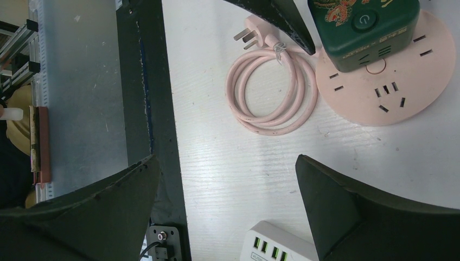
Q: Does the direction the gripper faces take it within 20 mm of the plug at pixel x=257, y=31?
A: no
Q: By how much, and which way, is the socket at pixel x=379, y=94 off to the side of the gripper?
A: 128 mm to the right
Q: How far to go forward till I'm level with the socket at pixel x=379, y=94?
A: 69 mm
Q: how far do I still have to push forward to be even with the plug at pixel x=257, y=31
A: 172 mm
